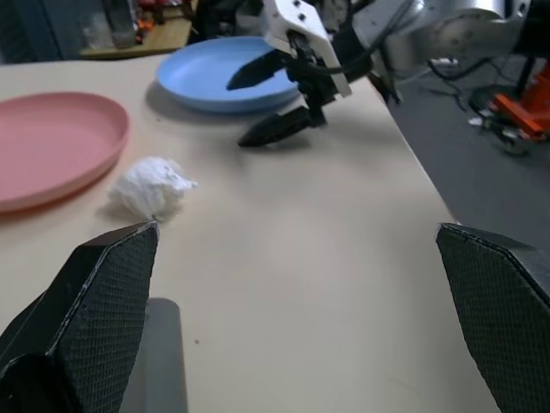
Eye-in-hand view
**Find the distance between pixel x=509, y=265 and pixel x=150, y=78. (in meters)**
0.530 m

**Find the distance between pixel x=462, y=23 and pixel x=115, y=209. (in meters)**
0.313 m

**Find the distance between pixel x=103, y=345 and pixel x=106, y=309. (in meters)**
0.006 m

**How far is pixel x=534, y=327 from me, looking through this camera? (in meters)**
0.068 m

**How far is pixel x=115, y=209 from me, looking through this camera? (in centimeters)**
32.9 cm

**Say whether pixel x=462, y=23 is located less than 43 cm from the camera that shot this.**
Yes

